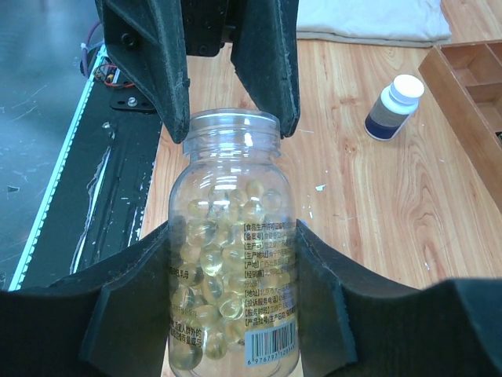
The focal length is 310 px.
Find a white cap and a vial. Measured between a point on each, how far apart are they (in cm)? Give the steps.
White cap: pixel (406, 88), depth ≈ 38.1 cm
Vial: pixel (396, 104), depth ≈ 39.3 cm
Gap in the image plane ≈ 1.8 cm
Depth gap = 39.3 − 38.1 = 1.2 cm
Straight-line distance = √(gap in the image plane² + depth gap²) = √(1.8² + 1.2²) = 2.2 cm
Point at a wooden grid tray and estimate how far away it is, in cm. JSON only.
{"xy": [456, 84], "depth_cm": 44.9}
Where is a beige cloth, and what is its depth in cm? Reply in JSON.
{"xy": [391, 23], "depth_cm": 53.8}
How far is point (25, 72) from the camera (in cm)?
46.9
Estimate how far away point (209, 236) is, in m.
0.102
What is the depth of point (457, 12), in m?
0.602
